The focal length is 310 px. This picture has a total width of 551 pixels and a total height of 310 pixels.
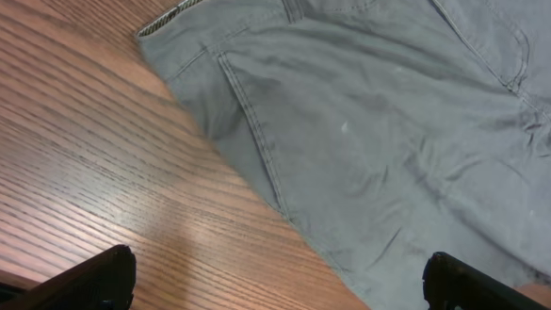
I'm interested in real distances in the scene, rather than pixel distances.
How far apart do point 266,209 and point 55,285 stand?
0.220 meters

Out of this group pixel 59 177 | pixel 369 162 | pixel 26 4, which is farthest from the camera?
pixel 369 162

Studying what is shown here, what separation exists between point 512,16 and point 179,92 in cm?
31.4

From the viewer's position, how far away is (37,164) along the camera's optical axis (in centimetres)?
22.5

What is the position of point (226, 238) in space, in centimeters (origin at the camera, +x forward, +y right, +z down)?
(28.2, -4.5, 7.7)

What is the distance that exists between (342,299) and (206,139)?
0.777ft

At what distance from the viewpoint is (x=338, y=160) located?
285 mm

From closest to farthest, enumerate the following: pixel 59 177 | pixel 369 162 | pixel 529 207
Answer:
pixel 59 177
pixel 369 162
pixel 529 207

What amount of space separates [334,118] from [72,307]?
9.18 inches

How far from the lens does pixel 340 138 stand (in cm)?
27.8

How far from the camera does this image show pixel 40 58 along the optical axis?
205 millimetres

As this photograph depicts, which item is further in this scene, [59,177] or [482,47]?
[482,47]

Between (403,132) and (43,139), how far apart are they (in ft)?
0.981

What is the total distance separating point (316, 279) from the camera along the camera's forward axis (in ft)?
1.062

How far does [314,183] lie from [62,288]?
0.769 ft

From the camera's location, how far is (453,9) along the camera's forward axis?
0.872 ft

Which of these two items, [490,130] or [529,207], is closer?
[490,130]

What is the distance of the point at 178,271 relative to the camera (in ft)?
0.918

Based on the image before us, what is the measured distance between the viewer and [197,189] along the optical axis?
260 millimetres

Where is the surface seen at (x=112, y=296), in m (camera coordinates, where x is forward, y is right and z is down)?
(0.085, -0.045, 0.039)

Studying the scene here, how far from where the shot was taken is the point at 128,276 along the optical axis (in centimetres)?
9.5

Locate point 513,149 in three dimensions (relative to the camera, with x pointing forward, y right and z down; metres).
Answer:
(0.336, 0.269, -0.006)

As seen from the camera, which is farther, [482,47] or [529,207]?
[529,207]
